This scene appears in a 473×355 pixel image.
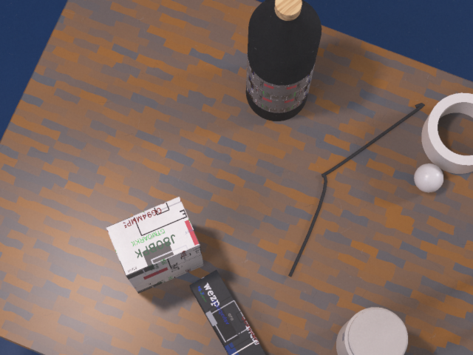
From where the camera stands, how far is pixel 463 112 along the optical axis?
1.43 meters

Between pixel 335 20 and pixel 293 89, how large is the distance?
94.3 cm

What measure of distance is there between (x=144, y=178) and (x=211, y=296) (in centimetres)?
19.7

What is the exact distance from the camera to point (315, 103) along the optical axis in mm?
1433

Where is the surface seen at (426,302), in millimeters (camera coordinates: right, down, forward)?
(257, 168, 1367)

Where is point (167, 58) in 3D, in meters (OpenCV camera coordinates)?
(-0.099, -0.170, 1.448)

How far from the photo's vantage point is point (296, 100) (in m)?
1.36

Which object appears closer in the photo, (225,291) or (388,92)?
(225,291)

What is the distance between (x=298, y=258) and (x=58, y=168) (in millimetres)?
356

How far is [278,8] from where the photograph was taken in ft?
3.72

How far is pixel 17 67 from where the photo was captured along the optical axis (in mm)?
2175

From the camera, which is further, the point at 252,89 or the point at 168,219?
the point at 252,89

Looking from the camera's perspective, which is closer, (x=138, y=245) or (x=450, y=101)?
(x=138, y=245)

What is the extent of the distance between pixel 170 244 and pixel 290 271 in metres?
0.22

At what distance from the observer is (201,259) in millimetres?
1320

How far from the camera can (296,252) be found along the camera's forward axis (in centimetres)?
138.2

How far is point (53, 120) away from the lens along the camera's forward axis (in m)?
1.43
